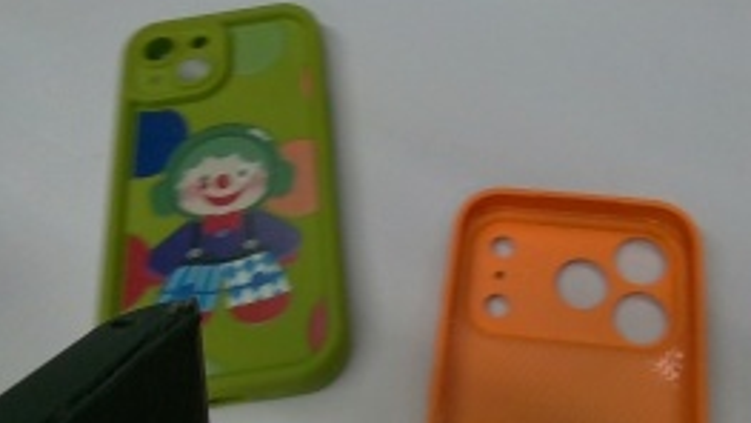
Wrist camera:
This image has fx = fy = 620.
9.7 centimetres wide hole, the green case near (224, 215) pass or not
yes
Report the depth value at the green case near (224, 215). I need it in cm.
around 20.0 centimetres
